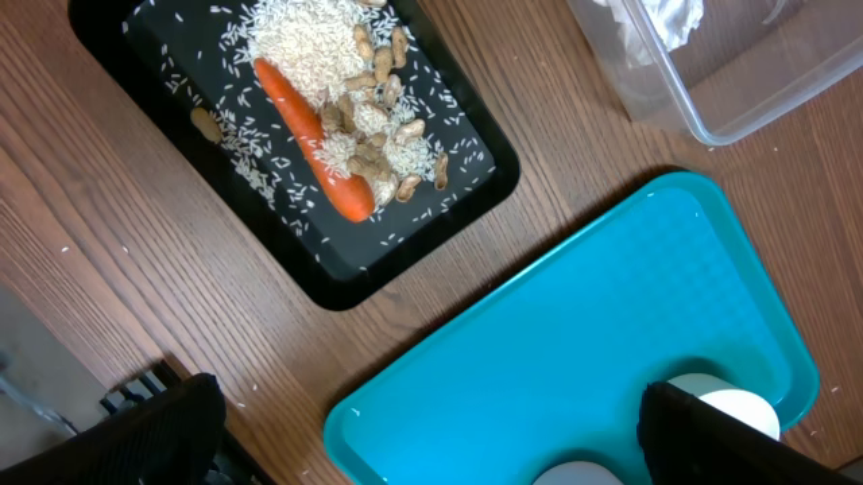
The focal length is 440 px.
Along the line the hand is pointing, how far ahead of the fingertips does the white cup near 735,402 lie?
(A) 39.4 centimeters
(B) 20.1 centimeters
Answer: (B)
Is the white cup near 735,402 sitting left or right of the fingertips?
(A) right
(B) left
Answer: (A)
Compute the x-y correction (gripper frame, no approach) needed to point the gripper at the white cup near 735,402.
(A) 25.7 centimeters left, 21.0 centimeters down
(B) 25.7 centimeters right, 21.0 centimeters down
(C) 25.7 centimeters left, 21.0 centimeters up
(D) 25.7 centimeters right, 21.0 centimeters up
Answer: (B)
